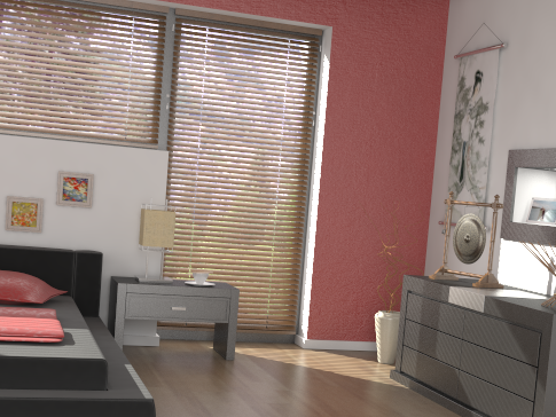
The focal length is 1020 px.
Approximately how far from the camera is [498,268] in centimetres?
584

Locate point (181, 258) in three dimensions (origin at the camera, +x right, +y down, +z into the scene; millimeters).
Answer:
(-618, 325, 6654)

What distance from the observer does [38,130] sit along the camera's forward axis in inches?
252

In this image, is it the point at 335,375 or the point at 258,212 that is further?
the point at 258,212

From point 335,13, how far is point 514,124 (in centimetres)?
151

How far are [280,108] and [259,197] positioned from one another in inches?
23.9

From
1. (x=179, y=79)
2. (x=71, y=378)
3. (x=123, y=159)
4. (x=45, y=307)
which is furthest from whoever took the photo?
(x=179, y=79)

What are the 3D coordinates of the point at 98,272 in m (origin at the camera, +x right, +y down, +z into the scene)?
(-1.05, 0.38, 6.05)

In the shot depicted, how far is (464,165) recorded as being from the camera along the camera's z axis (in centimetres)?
636

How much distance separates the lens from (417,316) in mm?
5518

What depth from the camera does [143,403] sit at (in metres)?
3.87

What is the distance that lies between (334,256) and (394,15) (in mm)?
1631

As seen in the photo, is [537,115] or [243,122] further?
[243,122]

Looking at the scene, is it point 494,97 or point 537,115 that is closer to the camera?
point 537,115

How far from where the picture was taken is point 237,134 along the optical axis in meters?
6.70

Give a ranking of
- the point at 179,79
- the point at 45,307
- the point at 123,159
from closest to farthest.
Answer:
the point at 45,307
the point at 123,159
the point at 179,79

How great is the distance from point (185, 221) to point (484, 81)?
2.09 meters

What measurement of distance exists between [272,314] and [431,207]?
1300 mm

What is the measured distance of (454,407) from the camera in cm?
493

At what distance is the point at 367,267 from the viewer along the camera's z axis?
6778mm

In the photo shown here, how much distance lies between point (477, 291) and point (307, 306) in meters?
1.95

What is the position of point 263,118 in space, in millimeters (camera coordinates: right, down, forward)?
(-92, -585, 6763)

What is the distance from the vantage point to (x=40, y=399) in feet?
12.4
